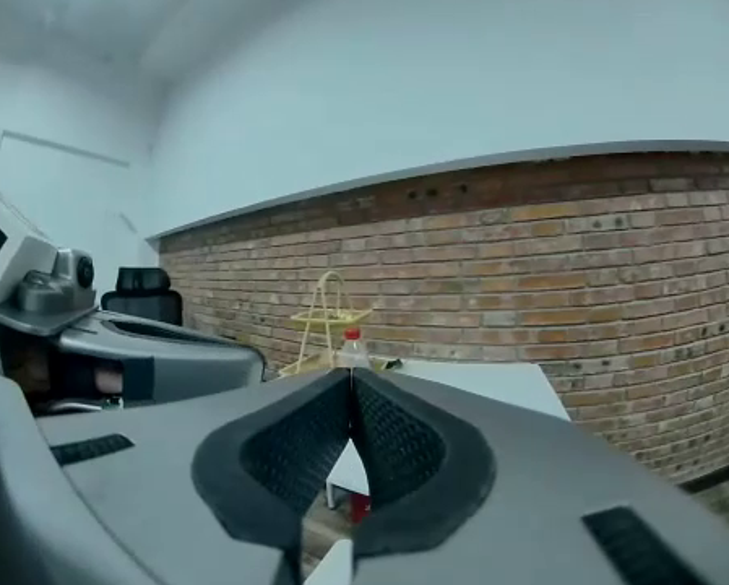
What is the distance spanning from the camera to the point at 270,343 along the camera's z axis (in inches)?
48.87

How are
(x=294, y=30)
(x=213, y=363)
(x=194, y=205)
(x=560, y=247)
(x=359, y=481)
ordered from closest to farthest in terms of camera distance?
(x=213, y=363), (x=359, y=481), (x=560, y=247), (x=294, y=30), (x=194, y=205)

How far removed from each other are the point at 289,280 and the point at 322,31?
1.29 meters

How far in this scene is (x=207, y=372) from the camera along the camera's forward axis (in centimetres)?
9.7

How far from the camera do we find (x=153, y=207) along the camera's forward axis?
64.85 inches

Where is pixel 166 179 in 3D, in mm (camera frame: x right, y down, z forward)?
(-1615, -865, 1518)

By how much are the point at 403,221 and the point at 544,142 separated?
21.43 inches

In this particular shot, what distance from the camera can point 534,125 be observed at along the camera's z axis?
55.8 centimetres

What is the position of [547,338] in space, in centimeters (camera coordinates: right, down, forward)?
(60.3, 16.9, 72.4)

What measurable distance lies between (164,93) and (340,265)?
113.82 inches

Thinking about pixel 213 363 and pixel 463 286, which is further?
pixel 463 286

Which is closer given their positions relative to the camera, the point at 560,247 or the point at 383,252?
the point at 560,247

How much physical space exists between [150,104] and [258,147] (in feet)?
6.88

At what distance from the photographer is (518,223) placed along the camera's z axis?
2.389ft

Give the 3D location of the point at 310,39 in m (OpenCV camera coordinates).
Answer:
(-0.262, -1.266, 0.843)

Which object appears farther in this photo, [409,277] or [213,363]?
[409,277]

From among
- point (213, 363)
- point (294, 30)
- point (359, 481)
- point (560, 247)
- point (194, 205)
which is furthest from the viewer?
point (194, 205)

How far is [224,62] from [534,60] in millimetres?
1945

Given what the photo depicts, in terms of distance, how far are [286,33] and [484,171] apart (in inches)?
53.88

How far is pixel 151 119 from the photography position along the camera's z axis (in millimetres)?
1613

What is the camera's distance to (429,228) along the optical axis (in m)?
0.86

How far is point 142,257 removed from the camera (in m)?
1.79

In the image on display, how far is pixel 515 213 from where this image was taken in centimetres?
72.7
